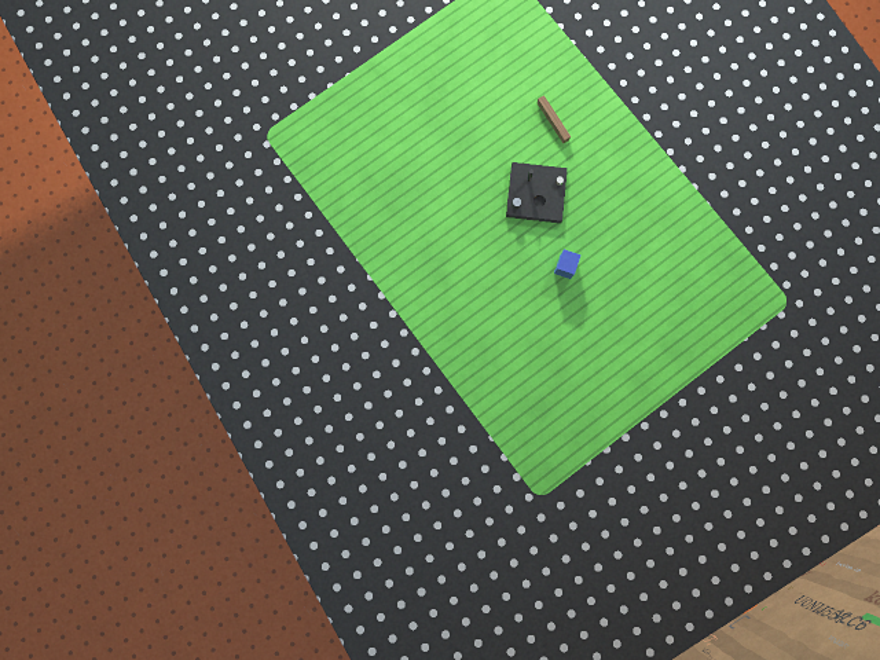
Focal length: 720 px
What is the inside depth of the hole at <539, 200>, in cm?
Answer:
0.6cm
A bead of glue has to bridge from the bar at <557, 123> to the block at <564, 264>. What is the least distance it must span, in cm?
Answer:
16.5cm
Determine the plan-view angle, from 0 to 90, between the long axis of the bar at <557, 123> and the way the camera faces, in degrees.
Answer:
29°
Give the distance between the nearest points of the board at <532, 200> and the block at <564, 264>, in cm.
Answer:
4.6cm
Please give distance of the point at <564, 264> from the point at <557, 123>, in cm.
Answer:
21.3cm
